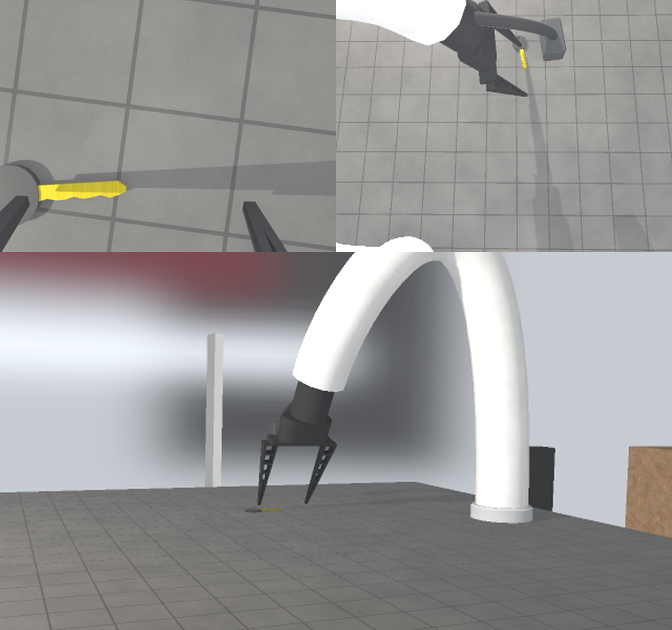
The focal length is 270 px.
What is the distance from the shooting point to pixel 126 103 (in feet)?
0.347

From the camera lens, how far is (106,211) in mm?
107

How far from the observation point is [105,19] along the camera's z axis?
10.6 cm

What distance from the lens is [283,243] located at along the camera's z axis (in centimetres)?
10.6

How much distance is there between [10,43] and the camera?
0.106 m

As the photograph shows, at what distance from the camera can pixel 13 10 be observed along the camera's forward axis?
0.106m

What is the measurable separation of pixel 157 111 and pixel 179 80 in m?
0.014

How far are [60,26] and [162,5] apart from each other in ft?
0.132

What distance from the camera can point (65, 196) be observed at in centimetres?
10.4

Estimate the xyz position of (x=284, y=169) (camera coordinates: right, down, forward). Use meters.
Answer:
(0.045, 0.017, 0.105)

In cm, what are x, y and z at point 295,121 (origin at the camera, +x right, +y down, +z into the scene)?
(4.9, -0.2, 10.5)

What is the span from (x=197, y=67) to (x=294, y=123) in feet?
0.141

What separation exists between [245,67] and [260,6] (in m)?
0.024

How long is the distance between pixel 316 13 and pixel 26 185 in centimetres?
12.8

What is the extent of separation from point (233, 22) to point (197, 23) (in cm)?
1.4

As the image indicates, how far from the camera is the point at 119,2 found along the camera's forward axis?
0.346 feet

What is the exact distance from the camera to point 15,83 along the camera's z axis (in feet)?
0.349

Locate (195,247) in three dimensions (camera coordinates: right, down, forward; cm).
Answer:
(1.1, 4.7, 10.6)
